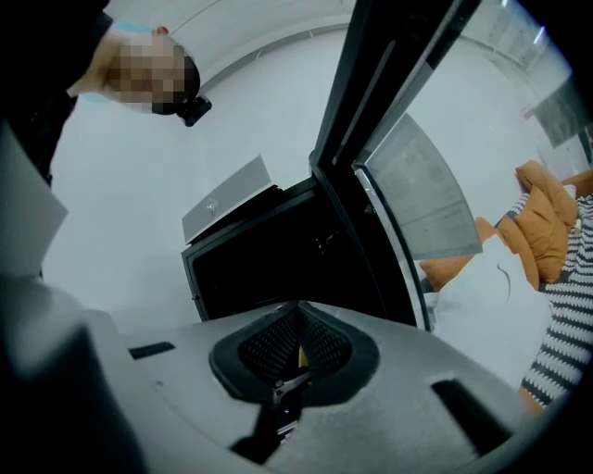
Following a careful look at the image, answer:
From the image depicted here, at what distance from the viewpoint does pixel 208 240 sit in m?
0.26

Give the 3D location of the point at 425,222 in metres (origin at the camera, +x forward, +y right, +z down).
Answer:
(0.090, 0.103, -0.011)

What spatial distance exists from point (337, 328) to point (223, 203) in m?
0.25

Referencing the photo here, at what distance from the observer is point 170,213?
22.30 inches

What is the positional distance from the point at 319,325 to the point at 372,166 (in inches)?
5.66

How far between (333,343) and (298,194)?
0.19 metres

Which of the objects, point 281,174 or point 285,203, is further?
point 281,174

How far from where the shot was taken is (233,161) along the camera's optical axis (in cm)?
60.4

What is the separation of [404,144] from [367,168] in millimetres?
46

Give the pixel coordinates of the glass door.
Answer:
(422, 199)

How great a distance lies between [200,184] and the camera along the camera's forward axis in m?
0.63

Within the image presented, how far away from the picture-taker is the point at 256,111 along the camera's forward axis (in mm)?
642

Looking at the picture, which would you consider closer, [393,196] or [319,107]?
[393,196]

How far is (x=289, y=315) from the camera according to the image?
0.09 m

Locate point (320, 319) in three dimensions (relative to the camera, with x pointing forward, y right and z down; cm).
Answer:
(8.0, 1.4, 5.3)

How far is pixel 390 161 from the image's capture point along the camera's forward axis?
0.10 metres

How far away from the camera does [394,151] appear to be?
0.298 feet

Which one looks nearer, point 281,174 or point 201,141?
point 281,174
